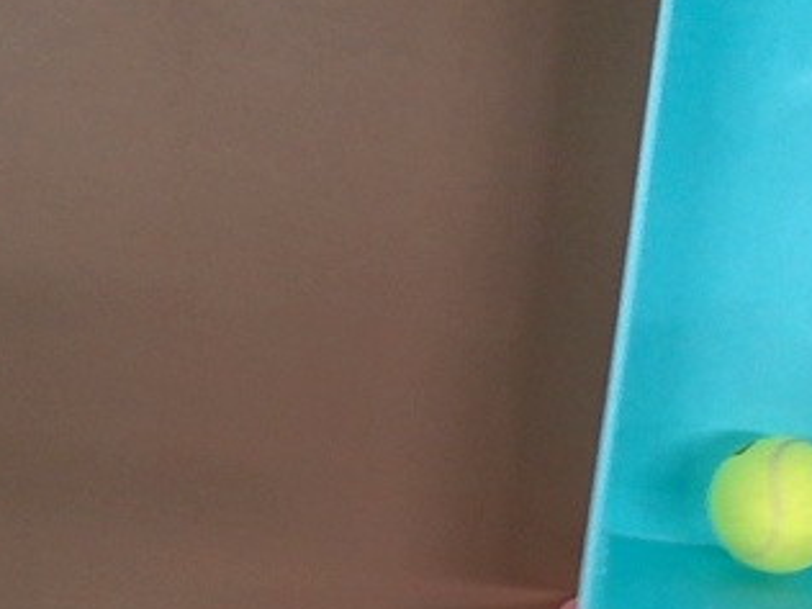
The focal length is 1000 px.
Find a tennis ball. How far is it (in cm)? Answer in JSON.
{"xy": [777, 502], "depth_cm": 46.2}
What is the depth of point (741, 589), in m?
0.491
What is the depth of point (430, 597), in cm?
54.2
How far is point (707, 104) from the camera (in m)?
0.470
